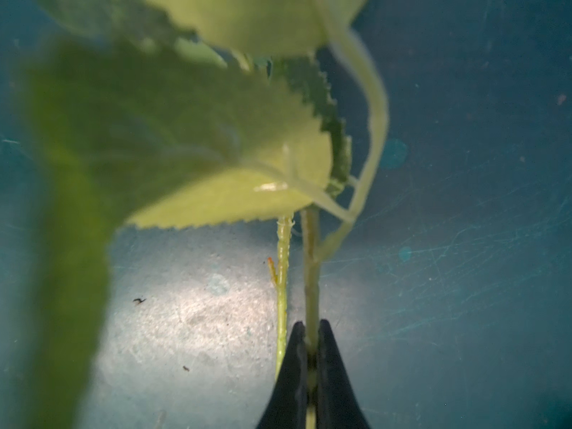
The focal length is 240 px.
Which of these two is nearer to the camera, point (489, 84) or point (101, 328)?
point (489, 84)

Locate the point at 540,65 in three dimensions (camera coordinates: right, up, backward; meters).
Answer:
(0.136, 0.074, -0.115)

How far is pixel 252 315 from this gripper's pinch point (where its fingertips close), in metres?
0.055

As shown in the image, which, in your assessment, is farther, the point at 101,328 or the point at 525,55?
the point at 101,328

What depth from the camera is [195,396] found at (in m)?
0.153

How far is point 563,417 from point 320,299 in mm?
179

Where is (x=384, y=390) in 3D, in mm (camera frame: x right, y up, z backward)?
(62, -102, -148)

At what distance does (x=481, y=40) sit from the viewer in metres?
0.114

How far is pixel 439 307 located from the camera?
13.8cm

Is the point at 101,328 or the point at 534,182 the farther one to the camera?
the point at 101,328

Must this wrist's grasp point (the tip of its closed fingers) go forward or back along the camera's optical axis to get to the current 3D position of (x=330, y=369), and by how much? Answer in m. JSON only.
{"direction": "back", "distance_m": 0.027}

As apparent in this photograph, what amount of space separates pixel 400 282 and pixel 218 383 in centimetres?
12.2

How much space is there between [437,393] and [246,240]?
14.9cm

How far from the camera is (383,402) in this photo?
0.149 meters

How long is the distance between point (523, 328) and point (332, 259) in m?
0.127

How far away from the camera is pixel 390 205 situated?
0.130 meters

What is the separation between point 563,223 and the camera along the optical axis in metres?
0.127

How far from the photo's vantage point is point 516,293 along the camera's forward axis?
135 mm

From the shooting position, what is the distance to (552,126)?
0.391 ft

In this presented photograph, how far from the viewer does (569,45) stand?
112mm

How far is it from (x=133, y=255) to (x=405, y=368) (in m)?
0.171

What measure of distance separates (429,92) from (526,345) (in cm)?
15.7

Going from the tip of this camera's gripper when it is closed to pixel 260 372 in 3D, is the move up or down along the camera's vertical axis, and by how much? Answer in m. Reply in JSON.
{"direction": "down", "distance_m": 0.040}

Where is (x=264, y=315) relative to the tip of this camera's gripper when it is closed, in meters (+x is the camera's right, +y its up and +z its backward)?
(-0.021, -0.007, -0.046)

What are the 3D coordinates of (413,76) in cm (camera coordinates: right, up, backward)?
(6.7, 6.7, -11.8)
